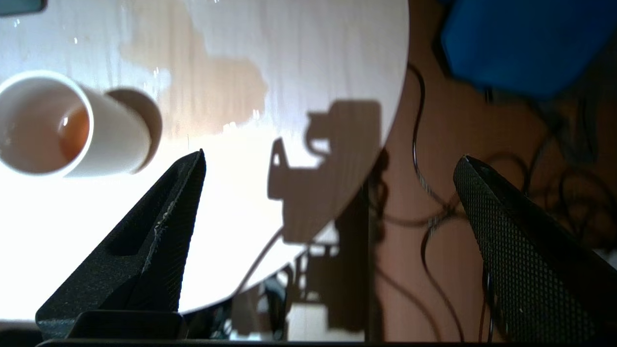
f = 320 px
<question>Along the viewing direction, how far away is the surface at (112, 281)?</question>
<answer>Approx. 6.4 centimetres</answer>
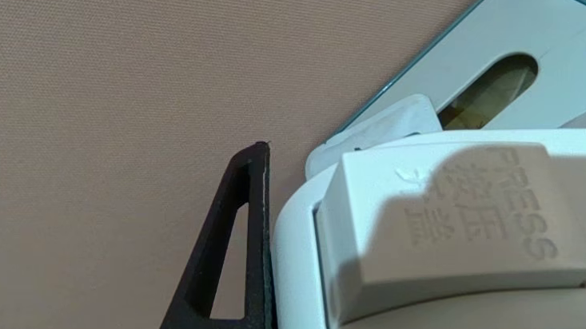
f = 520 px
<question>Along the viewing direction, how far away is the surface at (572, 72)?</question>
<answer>Approx. 26.5 centimetres</answer>
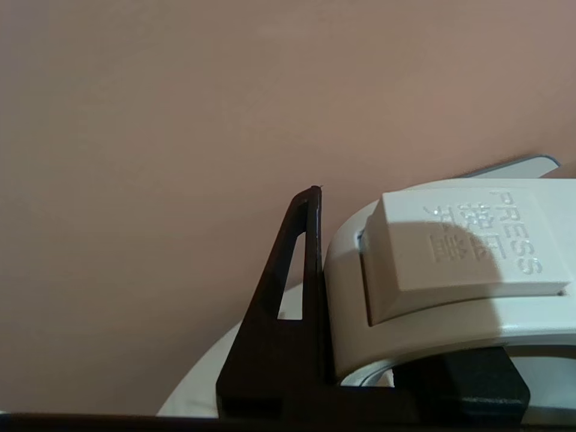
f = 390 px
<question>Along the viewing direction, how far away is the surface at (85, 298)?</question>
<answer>Approx. 39.6 centimetres</answer>
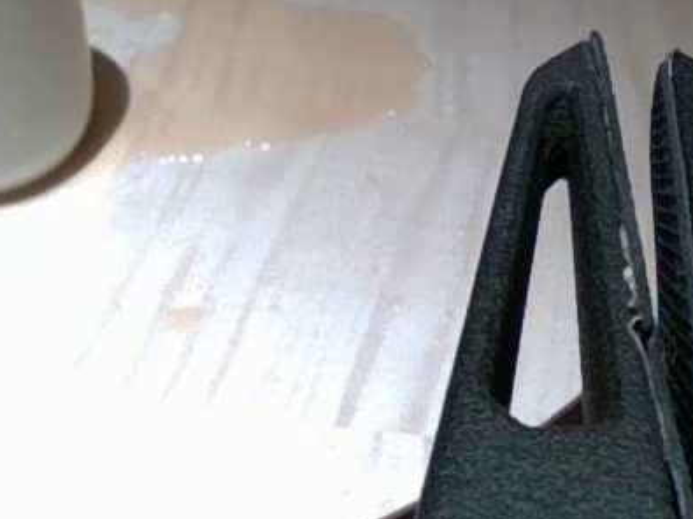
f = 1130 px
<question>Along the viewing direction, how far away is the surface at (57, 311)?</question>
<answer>Approx. 36.6 centimetres</answer>
